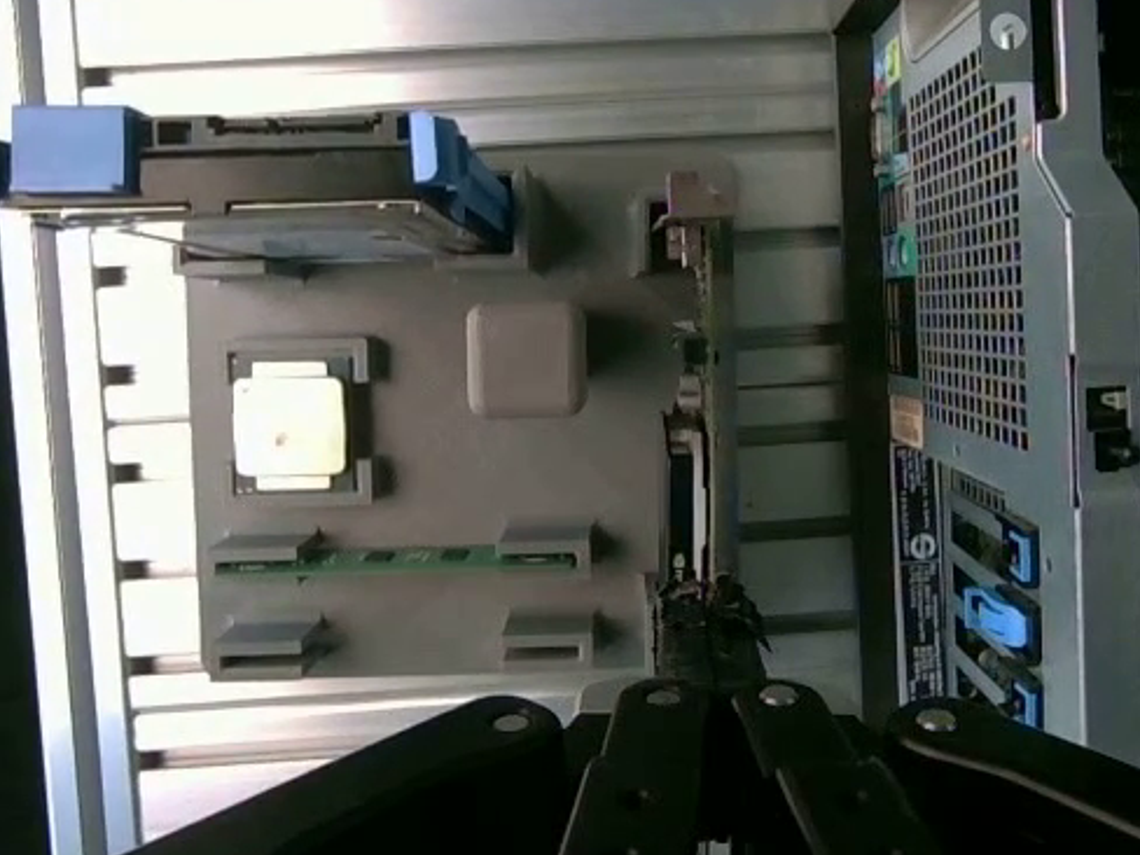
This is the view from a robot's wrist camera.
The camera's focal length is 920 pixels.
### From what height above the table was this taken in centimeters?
37.5 centimeters

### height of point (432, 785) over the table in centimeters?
28.6 centimeters

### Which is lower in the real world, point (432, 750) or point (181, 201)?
Point (181, 201)

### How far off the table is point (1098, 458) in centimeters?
16.7 centimeters

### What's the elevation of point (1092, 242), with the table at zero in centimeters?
16.8 centimeters

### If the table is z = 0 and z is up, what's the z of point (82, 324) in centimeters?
0.0 centimeters

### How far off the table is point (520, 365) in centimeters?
14.4 centimeters

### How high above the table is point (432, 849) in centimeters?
28.4 centimeters

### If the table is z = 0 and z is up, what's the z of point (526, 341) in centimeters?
14.4 centimeters

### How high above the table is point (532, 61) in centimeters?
0.0 centimeters

